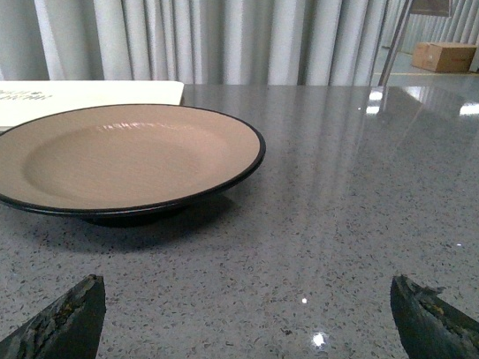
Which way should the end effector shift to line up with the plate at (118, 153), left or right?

The plate at (118, 153)? left.

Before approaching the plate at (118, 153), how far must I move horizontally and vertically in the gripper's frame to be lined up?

You'd move 0.097 metres to the left and 0.055 metres down.

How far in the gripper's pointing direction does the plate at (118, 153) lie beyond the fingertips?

Estimated 0.241 metres.

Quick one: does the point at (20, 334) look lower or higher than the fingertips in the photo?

In the photo, the point at (20, 334) appears lower than the fingertips.

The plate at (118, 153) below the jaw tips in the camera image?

No.

